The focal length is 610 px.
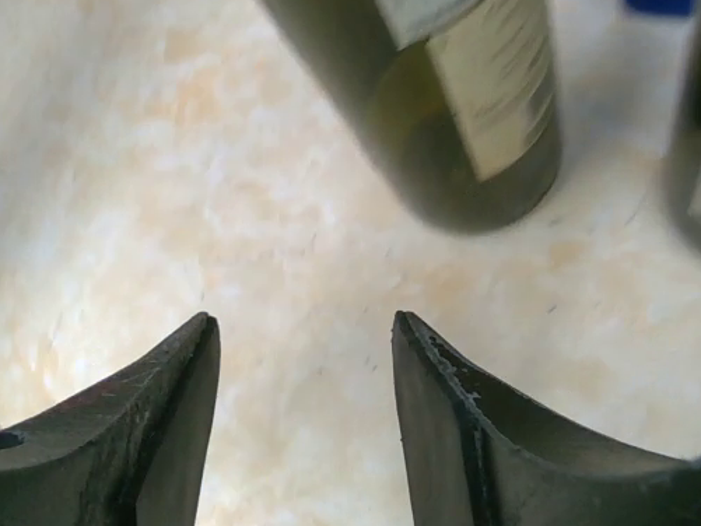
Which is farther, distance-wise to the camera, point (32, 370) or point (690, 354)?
point (32, 370)

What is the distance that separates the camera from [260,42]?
1.125 ft

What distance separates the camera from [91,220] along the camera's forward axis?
346 millimetres

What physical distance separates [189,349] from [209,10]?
314 mm

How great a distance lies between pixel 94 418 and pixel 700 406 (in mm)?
204

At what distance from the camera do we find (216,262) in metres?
0.305

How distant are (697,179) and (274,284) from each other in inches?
7.03

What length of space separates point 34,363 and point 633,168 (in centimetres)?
31.4

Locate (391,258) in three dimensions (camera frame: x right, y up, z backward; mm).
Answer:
(18, 2, -271)

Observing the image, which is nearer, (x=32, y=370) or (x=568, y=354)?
(x=568, y=354)

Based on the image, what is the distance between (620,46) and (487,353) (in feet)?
0.478

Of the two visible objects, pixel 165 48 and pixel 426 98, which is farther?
pixel 165 48

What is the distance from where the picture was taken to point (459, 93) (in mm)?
165

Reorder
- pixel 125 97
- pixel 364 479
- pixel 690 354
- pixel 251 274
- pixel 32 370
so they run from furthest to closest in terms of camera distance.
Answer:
pixel 125 97
pixel 32 370
pixel 251 274
pixel 364 479
pixel 690 354

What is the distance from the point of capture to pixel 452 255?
26.2cm

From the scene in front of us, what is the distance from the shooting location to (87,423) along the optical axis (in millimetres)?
80

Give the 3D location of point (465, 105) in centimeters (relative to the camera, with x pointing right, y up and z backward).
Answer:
(3.2, 4.5, -17.1)

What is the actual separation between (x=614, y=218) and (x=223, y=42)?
0.242 metres

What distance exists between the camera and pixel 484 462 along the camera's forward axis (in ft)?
0.242

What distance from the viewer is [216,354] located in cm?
13.8

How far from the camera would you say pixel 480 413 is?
3.45 inches

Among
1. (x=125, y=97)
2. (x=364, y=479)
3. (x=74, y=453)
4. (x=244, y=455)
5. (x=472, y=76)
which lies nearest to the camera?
(x=74, y=453)

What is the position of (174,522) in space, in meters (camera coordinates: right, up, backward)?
(-0.029, -0.043, -0.100)
